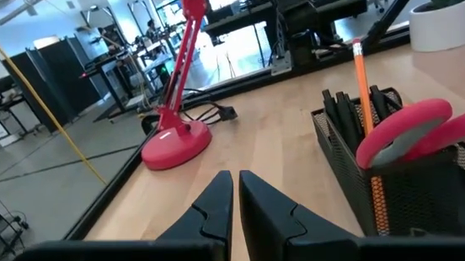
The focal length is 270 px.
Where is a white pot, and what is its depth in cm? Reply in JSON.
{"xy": [443, 26], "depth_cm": 46.4}
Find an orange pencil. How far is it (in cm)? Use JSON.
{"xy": [379, 205], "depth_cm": 18.6}
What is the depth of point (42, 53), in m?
4.601
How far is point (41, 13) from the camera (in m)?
4.503
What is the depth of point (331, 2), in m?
0.951
